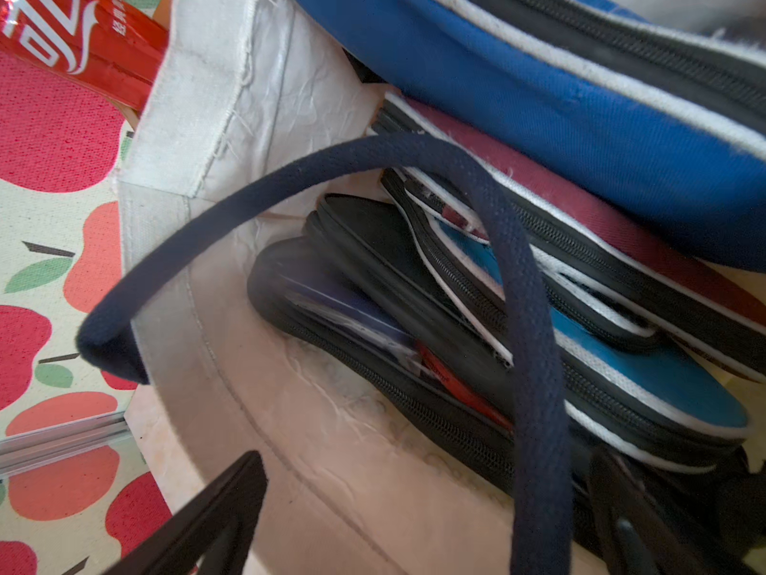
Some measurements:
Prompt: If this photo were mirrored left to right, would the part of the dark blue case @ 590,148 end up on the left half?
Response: Yes

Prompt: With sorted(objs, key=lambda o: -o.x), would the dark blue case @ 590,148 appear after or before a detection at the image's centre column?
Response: Before

